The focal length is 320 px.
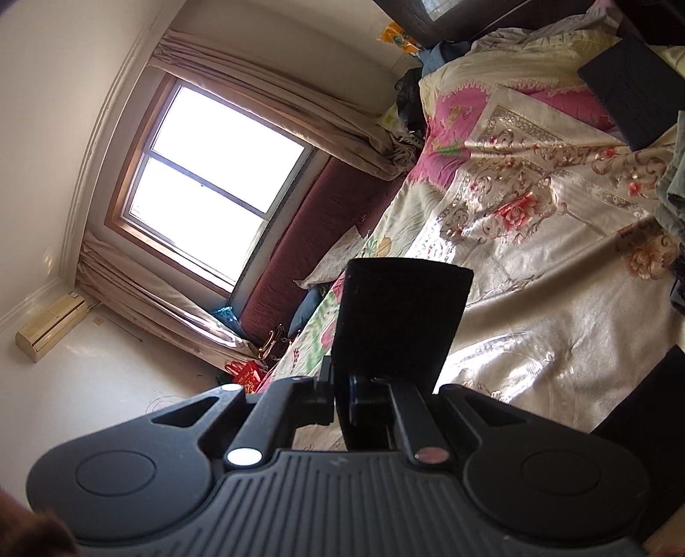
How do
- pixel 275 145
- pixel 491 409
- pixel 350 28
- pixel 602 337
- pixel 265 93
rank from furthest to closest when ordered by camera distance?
pixel 275 145 → pixel 265 93 → pixel 350 28 → pixel 602 337 → pixel 491 409

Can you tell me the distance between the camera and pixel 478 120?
59.9cm

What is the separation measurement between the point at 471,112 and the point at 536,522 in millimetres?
797

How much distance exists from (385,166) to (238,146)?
117.1cm

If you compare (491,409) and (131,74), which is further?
(131,74)

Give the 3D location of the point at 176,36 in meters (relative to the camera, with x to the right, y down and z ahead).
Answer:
(-1.223, -1.924, 1.644)

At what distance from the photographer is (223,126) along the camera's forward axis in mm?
2191

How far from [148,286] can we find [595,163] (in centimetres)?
294.2

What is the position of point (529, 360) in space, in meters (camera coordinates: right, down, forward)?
(0.235, 0.089, 0.330)

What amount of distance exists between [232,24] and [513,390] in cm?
263.3

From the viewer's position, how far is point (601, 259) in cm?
27.5

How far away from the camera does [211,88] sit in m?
1.818

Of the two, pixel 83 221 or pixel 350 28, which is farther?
pixel 83 221

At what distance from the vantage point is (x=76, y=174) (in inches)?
71.02

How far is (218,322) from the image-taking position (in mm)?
2547

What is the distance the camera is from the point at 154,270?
2.530 metres

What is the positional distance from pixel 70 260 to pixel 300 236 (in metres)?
2.168

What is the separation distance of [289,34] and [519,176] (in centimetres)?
212.6

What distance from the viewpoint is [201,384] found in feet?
8.537

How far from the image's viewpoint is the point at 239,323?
2.577m

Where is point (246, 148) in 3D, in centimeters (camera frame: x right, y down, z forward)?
(-70.4, -109.0, 228.7)

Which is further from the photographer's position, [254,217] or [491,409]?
[254,217]

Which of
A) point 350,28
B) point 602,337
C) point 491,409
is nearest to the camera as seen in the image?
point 491,409
